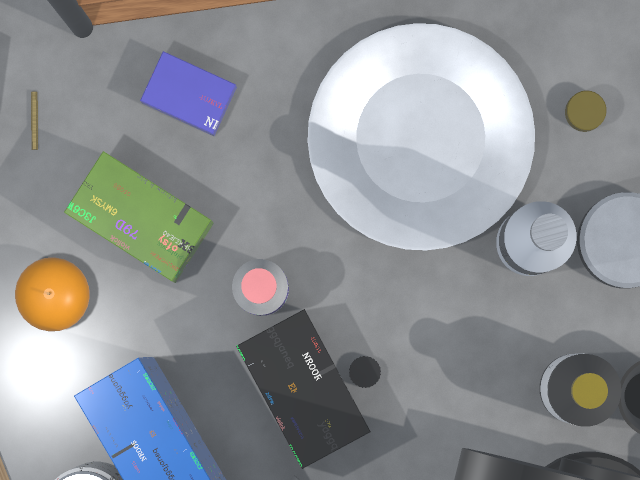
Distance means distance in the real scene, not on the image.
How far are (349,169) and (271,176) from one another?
71mm

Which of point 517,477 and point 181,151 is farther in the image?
point 181,151

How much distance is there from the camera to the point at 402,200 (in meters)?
2.556

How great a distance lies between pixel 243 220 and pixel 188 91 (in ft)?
0.417

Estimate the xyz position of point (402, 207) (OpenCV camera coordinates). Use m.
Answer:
(0.074, -0.029, 2.553)

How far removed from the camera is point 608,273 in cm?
252.3

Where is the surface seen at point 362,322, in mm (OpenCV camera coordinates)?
(38, 74, 2556)

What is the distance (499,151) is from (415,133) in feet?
0.252

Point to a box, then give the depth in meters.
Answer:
(303,388), 2.478 meters

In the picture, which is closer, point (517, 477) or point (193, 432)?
point (517, 477)

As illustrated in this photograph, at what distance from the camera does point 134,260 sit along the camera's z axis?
2.559 m

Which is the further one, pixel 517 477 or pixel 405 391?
pixel 405 391

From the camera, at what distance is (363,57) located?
2.550 meters

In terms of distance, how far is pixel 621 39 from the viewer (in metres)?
2.566

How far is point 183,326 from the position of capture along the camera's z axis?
8.388 ft

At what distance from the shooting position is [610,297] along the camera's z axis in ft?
8.388

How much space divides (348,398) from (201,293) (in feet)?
0.583

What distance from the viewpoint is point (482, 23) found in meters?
2.567

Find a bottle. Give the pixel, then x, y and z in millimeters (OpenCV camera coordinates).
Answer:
(260, 287), at (-51, 41, 2435)
